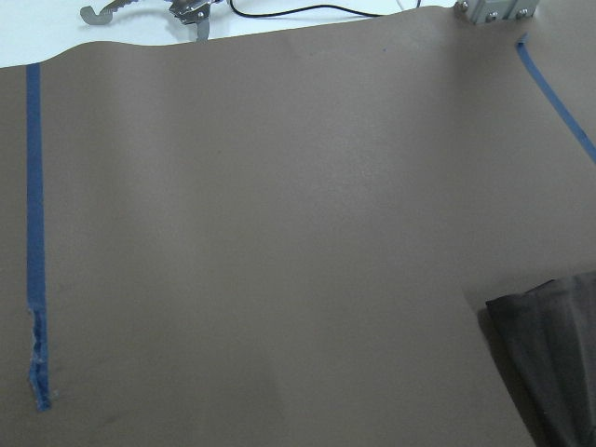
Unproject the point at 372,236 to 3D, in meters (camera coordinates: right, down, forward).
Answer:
(0.049, 0.007, 0.283)

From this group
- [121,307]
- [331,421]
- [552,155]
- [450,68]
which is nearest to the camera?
[331,421]

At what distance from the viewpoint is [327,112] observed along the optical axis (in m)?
0.332

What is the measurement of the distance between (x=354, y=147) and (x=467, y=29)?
0.181 m

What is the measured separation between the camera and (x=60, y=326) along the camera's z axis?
9.48 inches

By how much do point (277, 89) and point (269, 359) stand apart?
20.6 centimetres

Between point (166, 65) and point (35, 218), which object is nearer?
point (35, 218)

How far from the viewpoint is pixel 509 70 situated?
14.57 inches

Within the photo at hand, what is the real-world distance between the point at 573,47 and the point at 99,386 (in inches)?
18.15

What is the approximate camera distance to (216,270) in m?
0.264

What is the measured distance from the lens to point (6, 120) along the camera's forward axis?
30.6 centimetres

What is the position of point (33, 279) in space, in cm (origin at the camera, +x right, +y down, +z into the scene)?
(-15.4, 3.1, 25.2)

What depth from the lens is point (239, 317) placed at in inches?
9.88

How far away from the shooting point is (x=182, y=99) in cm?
32.7

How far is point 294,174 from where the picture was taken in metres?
0.302

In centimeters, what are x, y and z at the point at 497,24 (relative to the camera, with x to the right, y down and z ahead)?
(18.4, -18.6, 39.8)

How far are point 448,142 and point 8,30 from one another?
50.6 cm

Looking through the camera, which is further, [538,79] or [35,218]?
[538,79]

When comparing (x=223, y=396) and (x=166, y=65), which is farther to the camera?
(x=166, y=65)

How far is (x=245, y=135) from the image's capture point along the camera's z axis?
0.315 m

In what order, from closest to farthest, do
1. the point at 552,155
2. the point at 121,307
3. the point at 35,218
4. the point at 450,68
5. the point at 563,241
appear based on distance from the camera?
the point at 121,307 → the point at 35,218 → the point at 563,241 → the point at 552,155 → the point at 450,68

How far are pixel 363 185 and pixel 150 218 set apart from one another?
0.473 feet

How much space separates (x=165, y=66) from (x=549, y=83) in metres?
0.319
